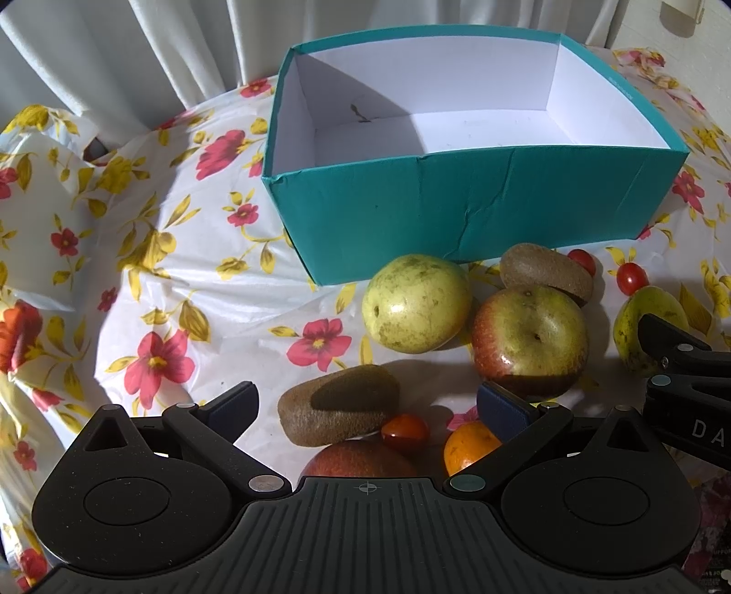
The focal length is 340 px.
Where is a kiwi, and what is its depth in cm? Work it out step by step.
Location: (338, 404)
Edge pixels: (280, 423), (399, 389)
Span in the image = sqrt((399 - 280)^2 + (423 - 389)^2) = 124 px
True span ≈ 7.0 cm
Depth = focal length * true span / span in the image = 340 * 7.0 / 124 = 19.2 cm
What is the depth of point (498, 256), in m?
0.233
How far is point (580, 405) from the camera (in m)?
0.188
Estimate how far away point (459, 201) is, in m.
0.180
